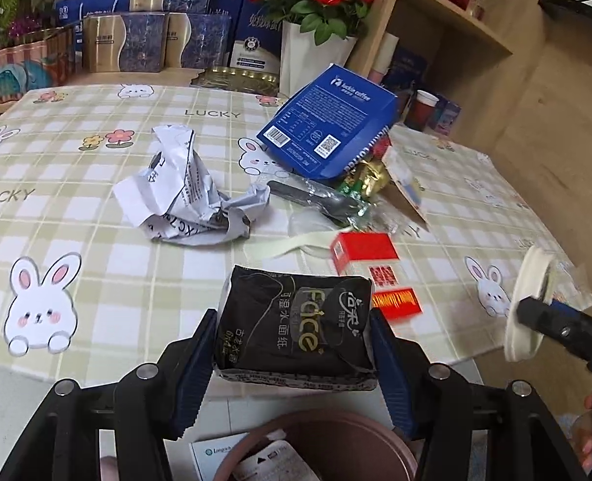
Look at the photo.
**Question:** which is nearer, the black tissue pack at [294, 326] or the red carton at [367, 253]
**Answer:** the black tissue pack

**Question:** Report the depth value at the gold wrapper at [367, 177]. (in metres)
**Answer:** around 0.328 m

**Question:** Can you estimate how far the round table at [50, 204] is from the gold wrapper at [367, 177], in metres?
**Answer:** around 0.349 m

**Question:** distance camera the blue coffee box at [328, 126]
(in metres)
**Answer:** around 0.342 m

